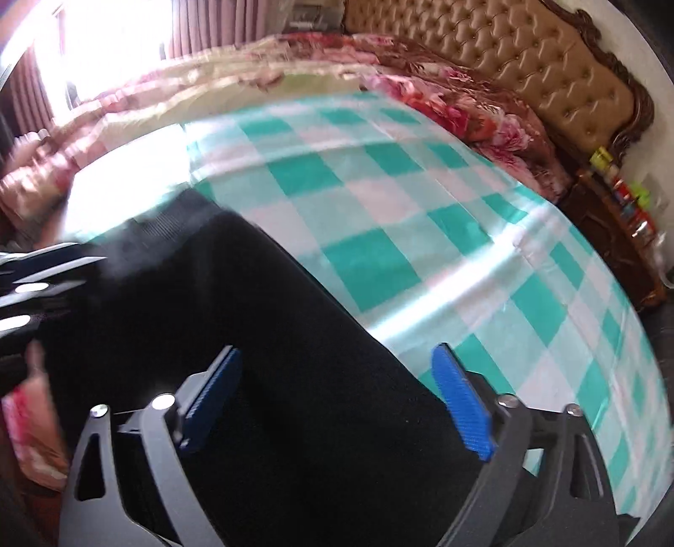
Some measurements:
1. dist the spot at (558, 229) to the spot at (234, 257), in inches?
15.0 inches or so.
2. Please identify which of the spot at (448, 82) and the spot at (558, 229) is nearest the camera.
The spot at (558, 229) is closest.
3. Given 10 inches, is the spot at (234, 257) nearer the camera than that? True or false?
True.
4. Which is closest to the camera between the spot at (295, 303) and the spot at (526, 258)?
I'd say the spot at (295, 303).
